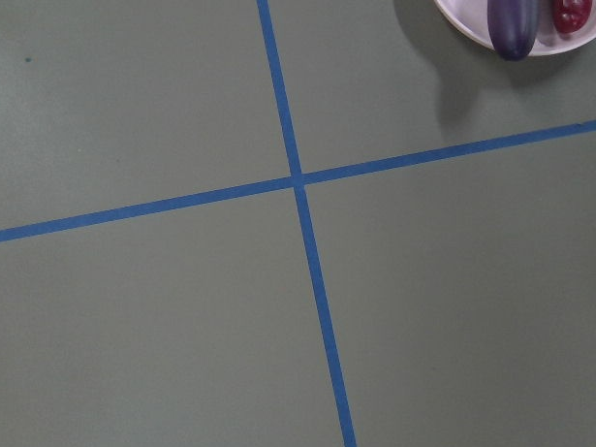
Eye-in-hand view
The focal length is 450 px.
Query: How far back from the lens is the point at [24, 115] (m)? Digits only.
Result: 0.401
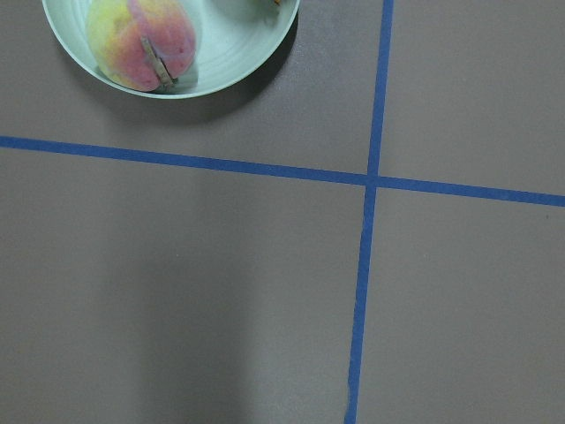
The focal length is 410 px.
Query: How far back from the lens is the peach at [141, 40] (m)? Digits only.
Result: 0.304
